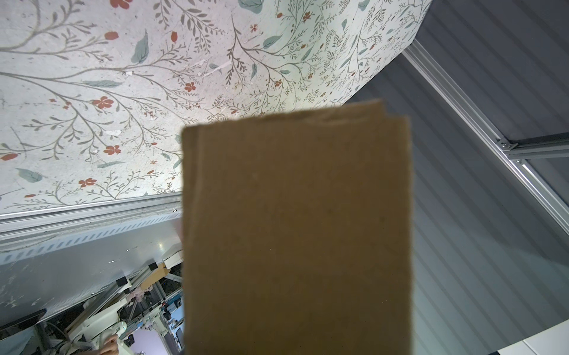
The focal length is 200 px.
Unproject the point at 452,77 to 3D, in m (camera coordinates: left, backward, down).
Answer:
(-0.546, -0.650, -0.308)

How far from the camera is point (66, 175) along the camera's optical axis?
0.239m

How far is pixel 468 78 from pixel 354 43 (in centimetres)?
44.4

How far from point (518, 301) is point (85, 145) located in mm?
1138

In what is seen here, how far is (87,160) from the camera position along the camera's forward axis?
0.786ft

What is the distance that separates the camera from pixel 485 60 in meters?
0.514

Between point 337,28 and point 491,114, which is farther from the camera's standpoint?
point 491,114

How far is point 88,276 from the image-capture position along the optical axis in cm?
51.9

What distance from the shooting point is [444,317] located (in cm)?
70.5

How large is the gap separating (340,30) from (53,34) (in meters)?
0.364

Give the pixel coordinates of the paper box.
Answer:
[295, 230]

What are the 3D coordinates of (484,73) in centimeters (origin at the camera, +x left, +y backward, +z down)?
(-54.0, -54.0, -26.5)

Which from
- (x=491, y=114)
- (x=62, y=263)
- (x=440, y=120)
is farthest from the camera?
(x=440, y=120)

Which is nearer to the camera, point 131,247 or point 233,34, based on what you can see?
point 233,34

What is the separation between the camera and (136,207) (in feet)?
1.313

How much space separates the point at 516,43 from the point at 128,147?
760mm

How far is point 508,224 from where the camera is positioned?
2.119ft

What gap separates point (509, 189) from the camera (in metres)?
0.643
